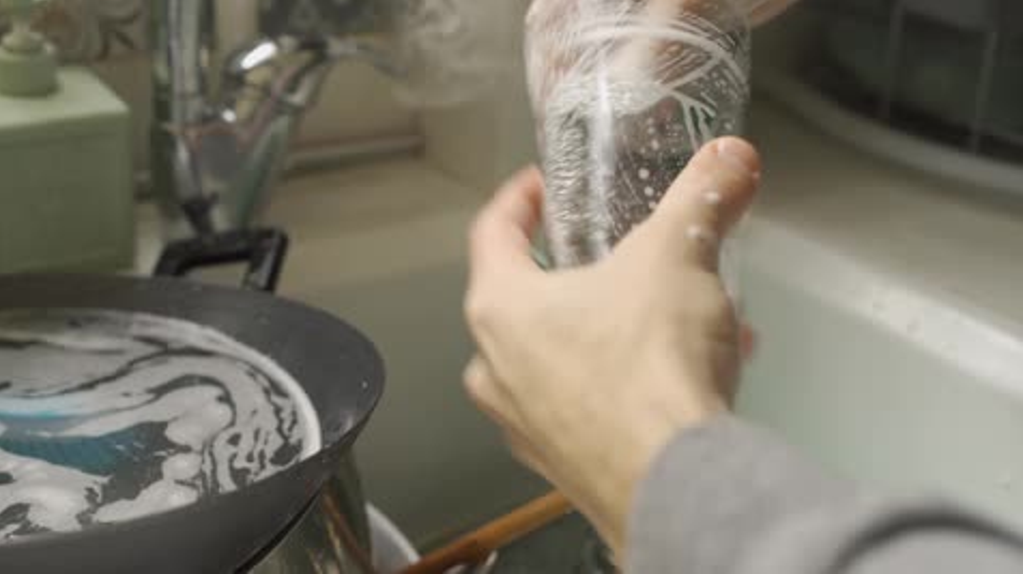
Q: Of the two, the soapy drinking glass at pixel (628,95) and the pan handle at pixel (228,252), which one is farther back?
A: pan handle
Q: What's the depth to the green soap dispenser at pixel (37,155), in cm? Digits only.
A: 102.1
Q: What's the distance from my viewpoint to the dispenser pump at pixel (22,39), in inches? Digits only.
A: 40.5
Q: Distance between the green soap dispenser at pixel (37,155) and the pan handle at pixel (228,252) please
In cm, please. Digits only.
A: 11.4
